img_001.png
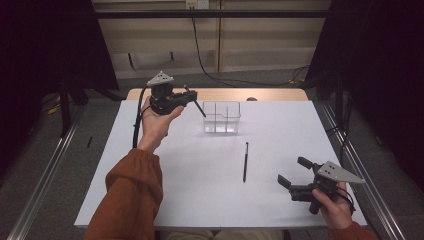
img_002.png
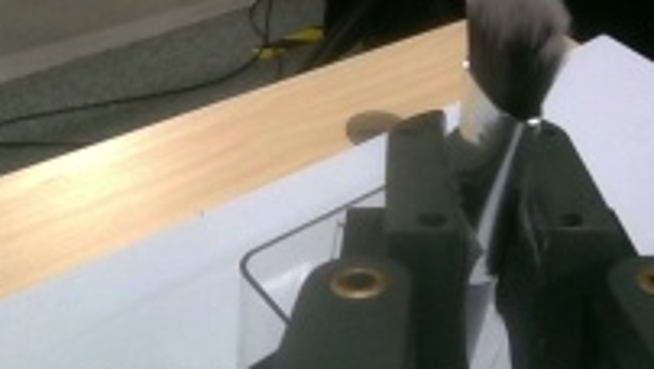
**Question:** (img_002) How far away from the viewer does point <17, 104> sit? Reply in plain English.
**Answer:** It's 150.3 centimetres away.

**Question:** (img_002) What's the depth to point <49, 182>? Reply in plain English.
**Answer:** It's roughly 41.8 centimetres from the lens.

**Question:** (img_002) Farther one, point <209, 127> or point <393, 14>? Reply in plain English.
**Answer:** Point <393, 14> is the farther one.

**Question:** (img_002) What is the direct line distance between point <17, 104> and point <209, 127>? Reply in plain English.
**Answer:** Approximately 118.1 centimetres.

